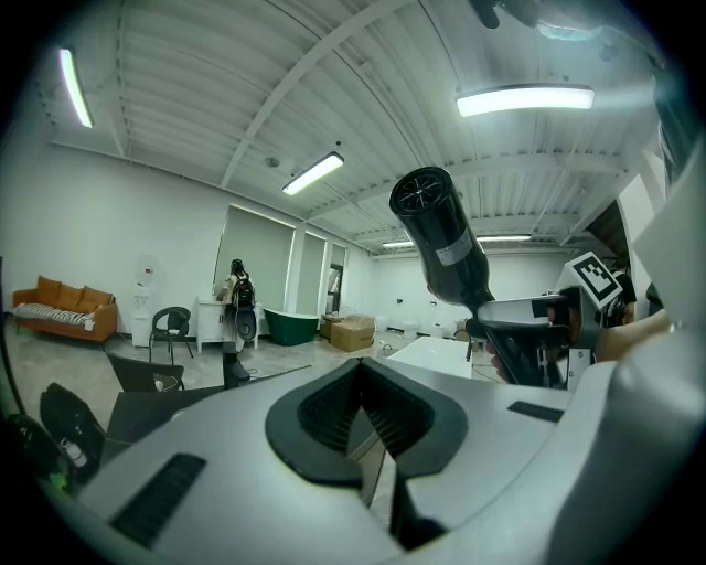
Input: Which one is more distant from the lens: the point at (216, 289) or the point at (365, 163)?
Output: the point at (216, 289)
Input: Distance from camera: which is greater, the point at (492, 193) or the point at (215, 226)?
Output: the point at (215, 226)
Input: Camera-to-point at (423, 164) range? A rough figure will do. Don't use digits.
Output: one hundred eighty-two centimetres
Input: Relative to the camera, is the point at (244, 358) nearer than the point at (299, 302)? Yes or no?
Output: yes
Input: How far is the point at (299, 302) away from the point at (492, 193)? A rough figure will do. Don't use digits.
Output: four hundred thirty-six centimetres
